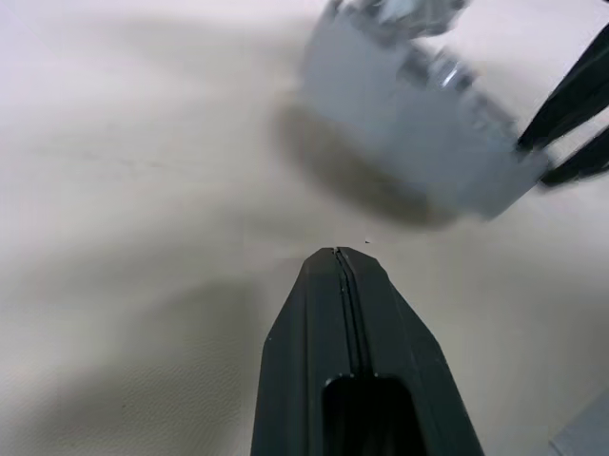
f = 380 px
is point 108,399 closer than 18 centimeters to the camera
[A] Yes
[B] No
[A]
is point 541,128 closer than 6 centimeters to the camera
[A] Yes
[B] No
[B]
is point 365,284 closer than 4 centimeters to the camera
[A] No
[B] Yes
[A]
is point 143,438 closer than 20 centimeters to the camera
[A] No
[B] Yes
[B]
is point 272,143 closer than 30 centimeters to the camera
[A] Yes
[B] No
[A]
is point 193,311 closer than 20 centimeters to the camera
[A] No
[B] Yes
[B]
